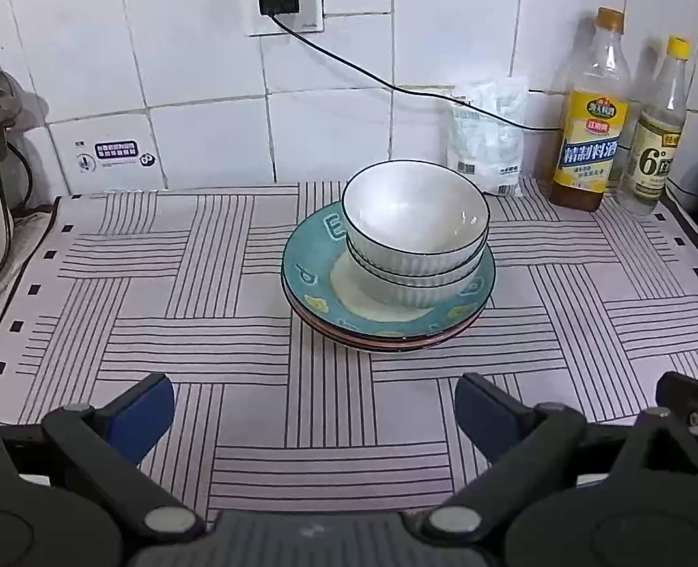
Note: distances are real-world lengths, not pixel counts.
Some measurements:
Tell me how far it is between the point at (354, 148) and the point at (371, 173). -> 8.5 inches or so.
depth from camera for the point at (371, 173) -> The camera is 16.1 inches from the point at (371, 173).
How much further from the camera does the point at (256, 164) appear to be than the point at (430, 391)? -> 8.3 inches, approximately.
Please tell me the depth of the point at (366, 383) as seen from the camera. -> That's 16.2 inches.
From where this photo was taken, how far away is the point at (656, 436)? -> The point at (656, 436) sits about 3.2 inches away.
